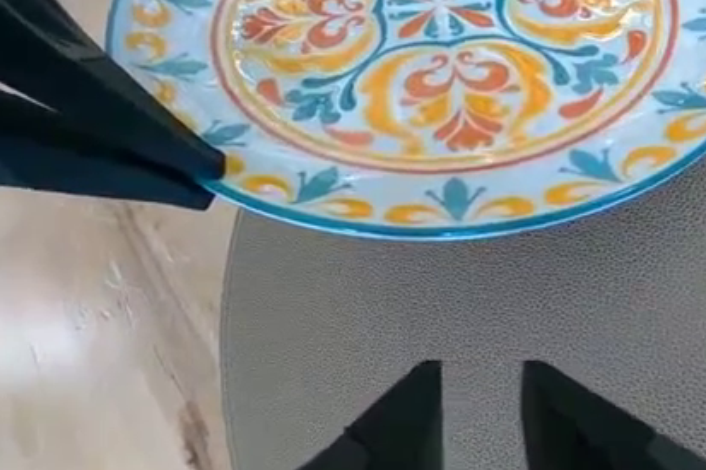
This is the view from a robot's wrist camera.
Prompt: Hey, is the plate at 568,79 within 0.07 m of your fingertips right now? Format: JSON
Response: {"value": false}

